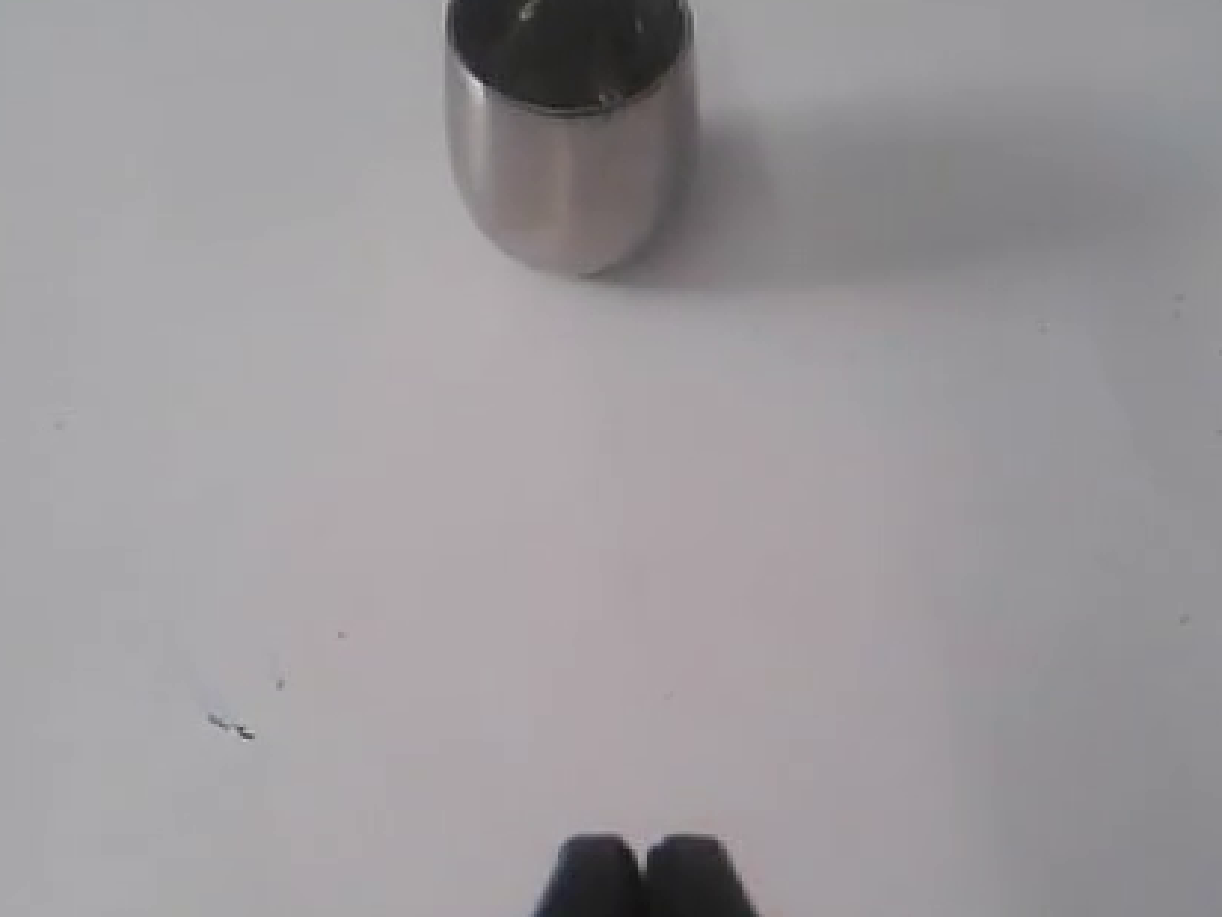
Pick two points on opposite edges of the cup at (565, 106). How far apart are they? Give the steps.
Physical span ≈ 7.0 cm
Edge pixels: (446, 106), (695, 106)
Span in the image = 695 − 446 = 249 px
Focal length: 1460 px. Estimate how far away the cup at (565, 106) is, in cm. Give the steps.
Depth = focal length × physical span ÷ span in the image = 1460 × 7.0 ÷ 249 = 41.0 cm
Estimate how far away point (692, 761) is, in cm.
37.9
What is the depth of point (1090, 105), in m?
0.489
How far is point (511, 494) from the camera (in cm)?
41.6
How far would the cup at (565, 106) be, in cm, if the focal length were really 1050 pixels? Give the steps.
Depth = focal length × physical span ÷ span in the image = 1050 × 7.0 ÷ 249 = 29.5 cm
